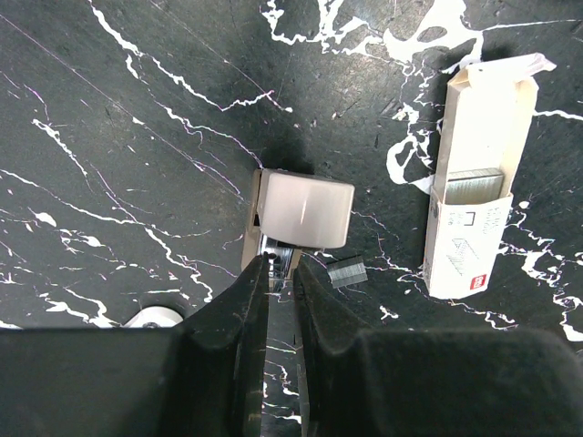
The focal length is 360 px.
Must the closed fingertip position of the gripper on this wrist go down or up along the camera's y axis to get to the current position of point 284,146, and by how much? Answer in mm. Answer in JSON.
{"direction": "up", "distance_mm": 49}

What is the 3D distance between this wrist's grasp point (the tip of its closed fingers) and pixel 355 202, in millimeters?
46

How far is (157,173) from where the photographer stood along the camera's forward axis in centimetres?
15.2

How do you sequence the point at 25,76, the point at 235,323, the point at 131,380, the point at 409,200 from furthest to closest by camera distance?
the point at 409,200
the point at 25,76
the point at 235,323
the point at 131,380

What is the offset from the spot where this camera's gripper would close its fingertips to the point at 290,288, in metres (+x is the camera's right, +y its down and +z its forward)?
(0.005, 0.018, 0.045)

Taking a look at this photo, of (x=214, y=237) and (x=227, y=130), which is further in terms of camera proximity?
(x=214, y=237)

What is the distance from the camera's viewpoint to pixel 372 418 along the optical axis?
0.109ft

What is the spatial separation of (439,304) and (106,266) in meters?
0.185

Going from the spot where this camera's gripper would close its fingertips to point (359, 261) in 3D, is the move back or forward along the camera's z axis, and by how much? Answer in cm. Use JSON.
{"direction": "forward", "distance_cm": 3.3}

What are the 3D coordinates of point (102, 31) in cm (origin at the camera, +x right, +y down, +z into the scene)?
(-6.2, -6.4, 12.0)

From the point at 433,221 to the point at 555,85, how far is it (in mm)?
69

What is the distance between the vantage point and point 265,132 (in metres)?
0.143

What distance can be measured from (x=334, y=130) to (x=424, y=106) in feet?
0.117

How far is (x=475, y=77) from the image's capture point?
117 millimetres

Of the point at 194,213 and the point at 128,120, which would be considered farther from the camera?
the point at 194,213

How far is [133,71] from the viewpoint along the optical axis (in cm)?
12.8

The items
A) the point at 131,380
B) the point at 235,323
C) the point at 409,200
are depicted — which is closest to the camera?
the point at 131,380

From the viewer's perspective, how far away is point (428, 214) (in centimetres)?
16.7

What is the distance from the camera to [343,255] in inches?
7.15

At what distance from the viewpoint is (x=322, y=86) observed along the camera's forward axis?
0.435ft

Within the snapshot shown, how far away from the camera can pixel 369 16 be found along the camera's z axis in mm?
120

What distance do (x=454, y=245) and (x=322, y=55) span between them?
3.77 inches

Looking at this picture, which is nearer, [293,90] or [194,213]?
[293,90]

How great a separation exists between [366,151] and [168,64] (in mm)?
83

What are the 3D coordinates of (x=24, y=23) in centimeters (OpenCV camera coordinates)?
(-8.7, -6.6, 11.8)

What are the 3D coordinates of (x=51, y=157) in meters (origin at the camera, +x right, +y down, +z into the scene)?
(-0.096, -0.026, 0.146)

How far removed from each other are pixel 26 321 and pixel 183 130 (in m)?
0.157
